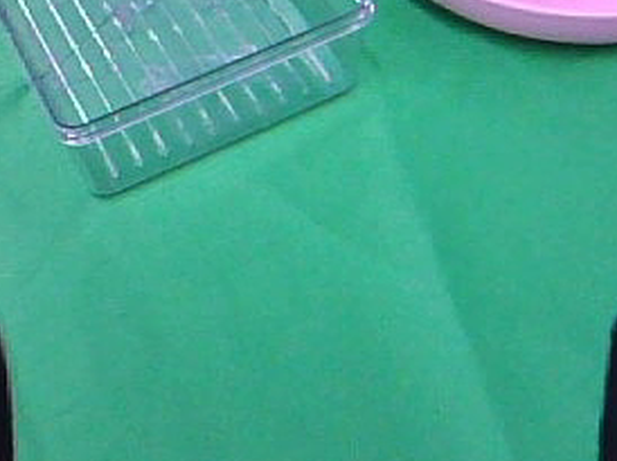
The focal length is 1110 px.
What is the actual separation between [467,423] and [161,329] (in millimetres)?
113

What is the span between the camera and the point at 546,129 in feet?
1.483

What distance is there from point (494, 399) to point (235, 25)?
0.671 ft

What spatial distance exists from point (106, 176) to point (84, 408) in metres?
0.090

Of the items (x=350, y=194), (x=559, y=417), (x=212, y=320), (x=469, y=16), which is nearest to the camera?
(x=559, y=417)

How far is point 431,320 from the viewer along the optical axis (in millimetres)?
405

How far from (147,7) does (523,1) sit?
6.70 inches

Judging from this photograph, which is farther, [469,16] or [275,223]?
[469,16]

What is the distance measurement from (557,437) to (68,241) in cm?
19.2

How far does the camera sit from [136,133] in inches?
16.48

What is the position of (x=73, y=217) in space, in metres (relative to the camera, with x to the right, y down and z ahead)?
(-0.092, -0.005, 0.436)

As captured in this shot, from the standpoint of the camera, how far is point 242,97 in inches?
17.07

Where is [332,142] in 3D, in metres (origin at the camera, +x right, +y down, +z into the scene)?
(0.010, -0.036, 0.452)

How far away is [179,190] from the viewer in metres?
0.442

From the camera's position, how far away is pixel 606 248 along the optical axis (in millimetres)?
419

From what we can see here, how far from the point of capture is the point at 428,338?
40.1 centimetres

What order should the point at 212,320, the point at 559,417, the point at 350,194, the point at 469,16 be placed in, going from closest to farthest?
the point at 559,417 < the point at 212,320 < the point at 350,194 < the point at 469,16

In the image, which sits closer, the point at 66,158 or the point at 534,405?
the point at 534,405

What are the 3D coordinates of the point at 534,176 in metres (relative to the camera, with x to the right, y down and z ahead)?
(0.089, -0.021, 0.439)

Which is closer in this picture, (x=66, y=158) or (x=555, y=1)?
(x=66, y=158)

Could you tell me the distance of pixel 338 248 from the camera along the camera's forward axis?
42.3cm

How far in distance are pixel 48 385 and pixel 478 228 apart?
16.7 cm

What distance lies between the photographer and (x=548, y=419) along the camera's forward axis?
1.254 feet
